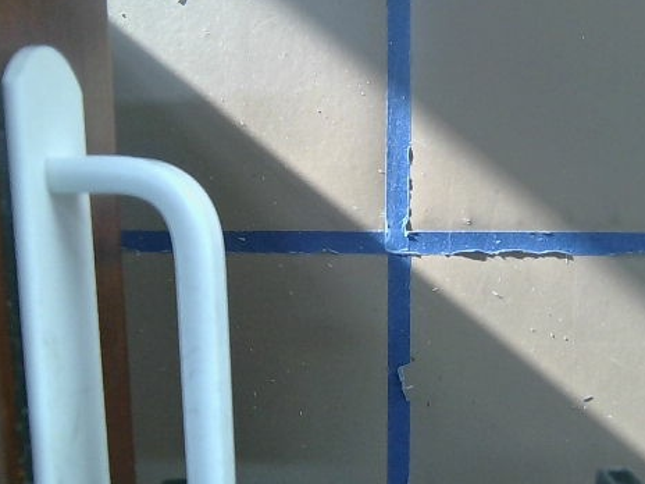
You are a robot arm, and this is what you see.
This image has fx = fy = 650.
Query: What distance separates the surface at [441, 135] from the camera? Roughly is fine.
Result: about 0.27 metres
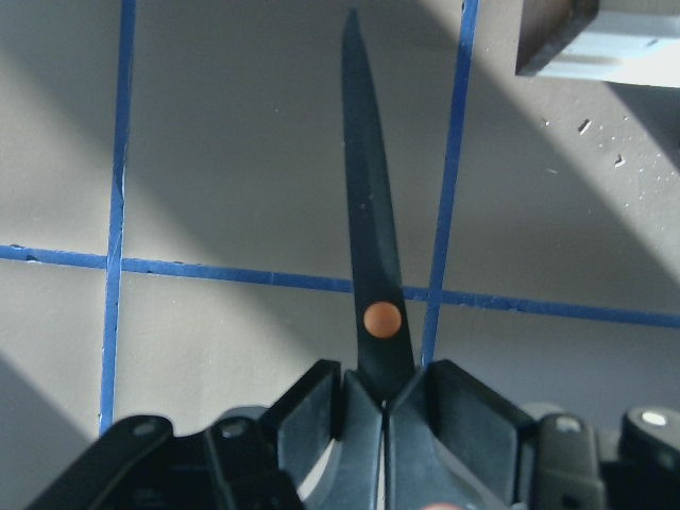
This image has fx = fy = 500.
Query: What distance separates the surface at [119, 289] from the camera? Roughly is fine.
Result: about 0.36 metres
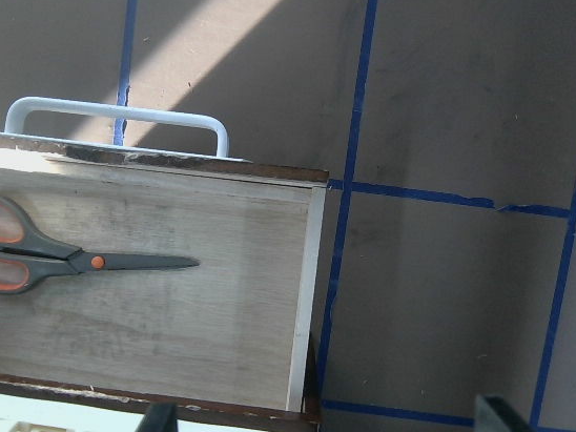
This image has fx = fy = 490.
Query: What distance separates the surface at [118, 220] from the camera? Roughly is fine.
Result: about 0.39 metres
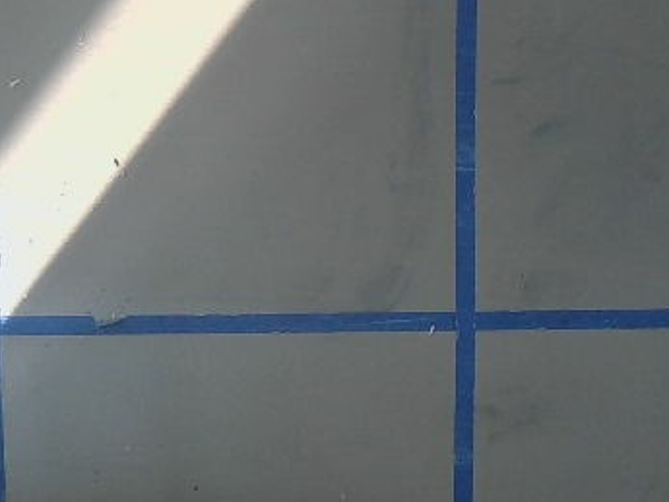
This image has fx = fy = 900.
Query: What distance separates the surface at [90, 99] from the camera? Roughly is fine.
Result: about 0.44 metres
